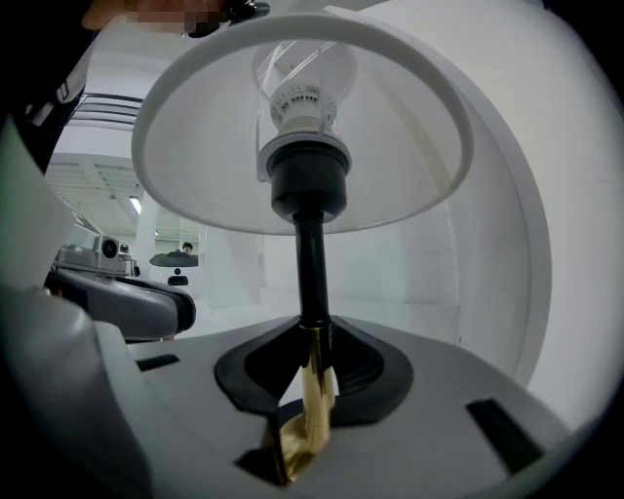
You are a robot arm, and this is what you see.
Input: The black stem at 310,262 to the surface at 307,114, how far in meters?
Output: 0.112 meters.
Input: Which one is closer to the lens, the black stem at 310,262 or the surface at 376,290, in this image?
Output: The black stem at 310,262.
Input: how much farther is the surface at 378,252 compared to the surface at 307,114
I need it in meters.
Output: 0.219 meters.
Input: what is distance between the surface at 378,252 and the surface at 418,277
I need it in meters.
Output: 0.097 meters.
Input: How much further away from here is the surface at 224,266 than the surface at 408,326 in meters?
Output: 0.270 meters.
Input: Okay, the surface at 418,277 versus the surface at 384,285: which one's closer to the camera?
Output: The surface at 418,277.
